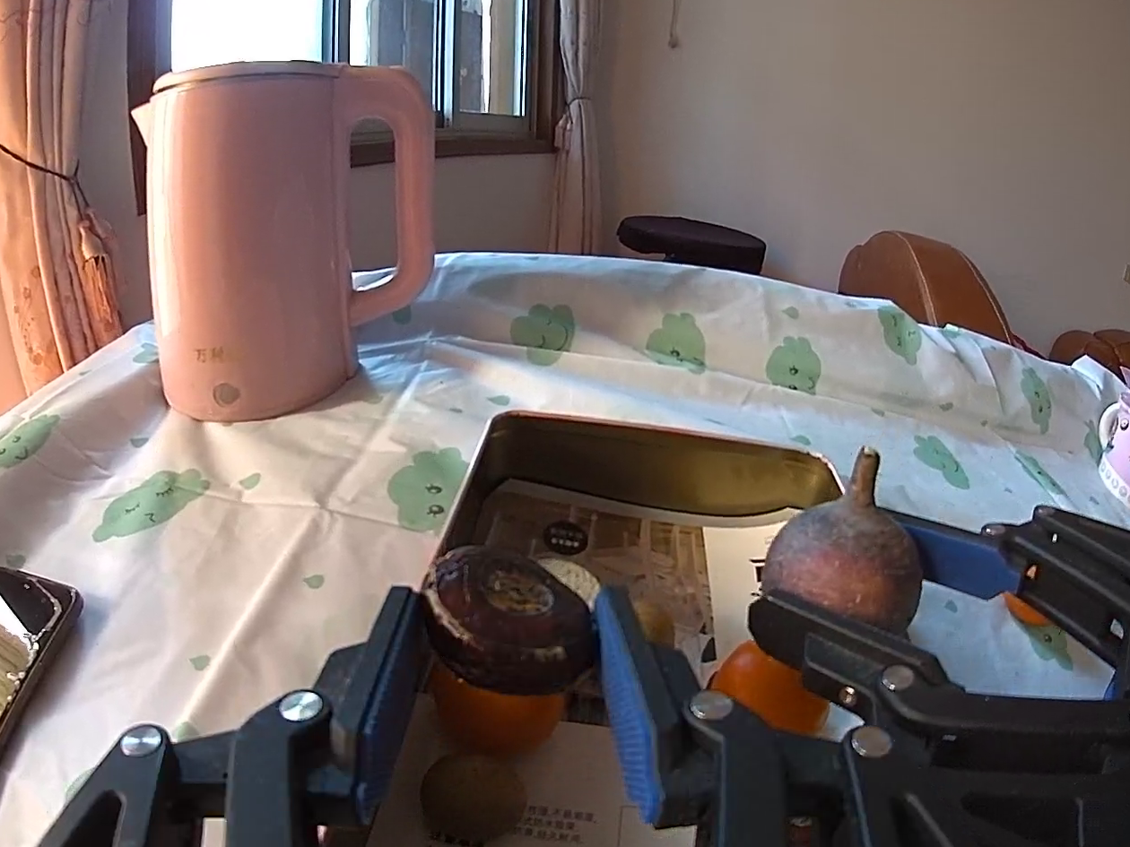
[request] Which side of the dark round stool @ (699, 245) is the inner side, facing the brownish fruit @ (474, 799), in the image, left or right?
[reply] left
[request] Which direction would be a mistaken instruction for sliding from the dark round stool @ (699, 245) over to the brownish fruit @ (474, 799) in this image, left or right?
[reply] right
[request] Zoomed in at the bottom of this image and scrolling up, which of the brownish fruit @ (474, 799) or the dark round stool @ (699, 245) comes into view first?
[reply] the brownish fruit
[request] In image coordinates where y increases downward, which object has the bigger y value: the dark brown fruit @ (504, 625) or the dark round stool @ (699, 245)?
[reply] the dark brown fruit
